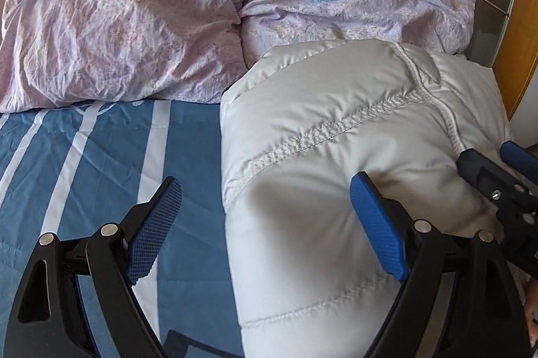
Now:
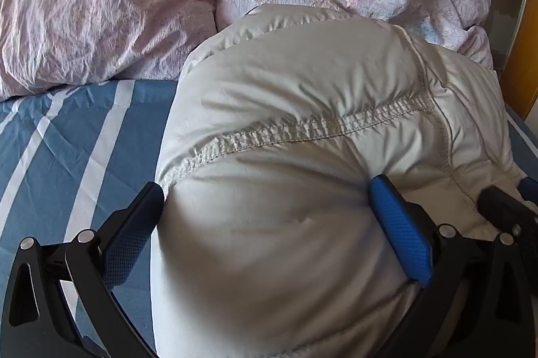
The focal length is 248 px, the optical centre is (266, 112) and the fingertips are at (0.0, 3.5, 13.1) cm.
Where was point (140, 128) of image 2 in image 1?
[185, 147]
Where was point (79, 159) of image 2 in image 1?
[131, 176]
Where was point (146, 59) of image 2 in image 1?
[182, 83]
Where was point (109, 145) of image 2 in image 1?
[158, 163]
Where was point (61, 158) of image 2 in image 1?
[110, 174]
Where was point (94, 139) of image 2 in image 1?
[141, 157]
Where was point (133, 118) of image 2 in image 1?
[176, 138]
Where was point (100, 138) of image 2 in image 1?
[147, 156]
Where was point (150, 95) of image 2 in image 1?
[188, 117]
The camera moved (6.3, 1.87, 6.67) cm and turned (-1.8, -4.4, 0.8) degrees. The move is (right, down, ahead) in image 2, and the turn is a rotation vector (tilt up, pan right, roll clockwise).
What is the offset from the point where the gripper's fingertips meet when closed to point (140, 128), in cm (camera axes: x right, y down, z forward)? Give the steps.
Match in image 1: (185, 147)
Lens distortion: too large to triangulate
Estimated depth ≈ 25.6 cm
Right of the camera ≈ -14.5 cm
Down from the camera ≈ 1.9 cm
From the fingertips = (right, down, depth) - fingertips = (-14.5, 1.9, 25.6) - (0.0, 3.5, 13.1) = (-14.5, -1.6, 12.5) cm
Is that point where the fingertips would close? no
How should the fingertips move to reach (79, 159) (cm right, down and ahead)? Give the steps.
Match in image 1: (131, 176)
Lens distortion: too large to triangulate
Estimated depth ≈ 21.3 cm
Right of the camera ≈ -20.7 cm
Down from the camera ≈ 5.3 cm
From the fingertips = (right, down, depth) - fingertips = (-20.7, 5.3, 21.3) - (0.0, 3.5, 13.1) = (-20.7, 1.8, 8.2) cm
Is that point where the fingertips would close? no
